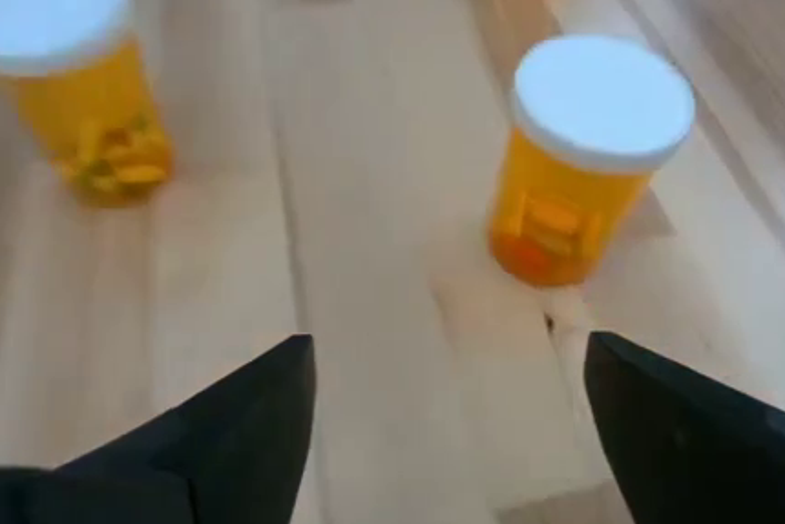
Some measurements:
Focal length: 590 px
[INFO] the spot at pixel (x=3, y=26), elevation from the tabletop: 7cm
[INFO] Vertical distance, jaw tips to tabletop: 7cm
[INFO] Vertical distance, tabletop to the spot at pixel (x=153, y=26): 0cm
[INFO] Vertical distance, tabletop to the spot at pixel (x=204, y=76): 0cm
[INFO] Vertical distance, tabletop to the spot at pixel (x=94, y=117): 4cm
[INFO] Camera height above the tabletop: 17cm
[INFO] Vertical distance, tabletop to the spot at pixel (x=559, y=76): 7cm
